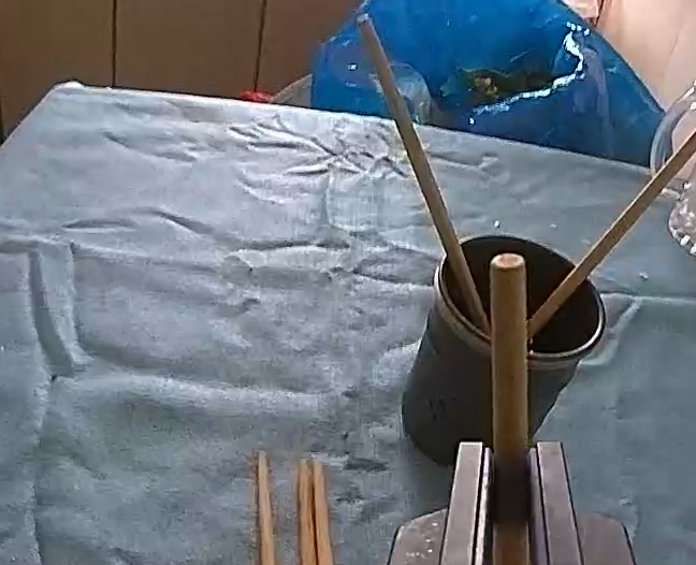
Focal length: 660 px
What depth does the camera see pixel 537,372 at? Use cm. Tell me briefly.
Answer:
I'd say 27.5 cm.
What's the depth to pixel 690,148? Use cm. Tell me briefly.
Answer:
The depth is 28.3 cm.
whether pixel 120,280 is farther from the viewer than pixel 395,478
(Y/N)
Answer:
Y
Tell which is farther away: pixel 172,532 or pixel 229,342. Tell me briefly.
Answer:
Pixel 229,342, it's more distant.
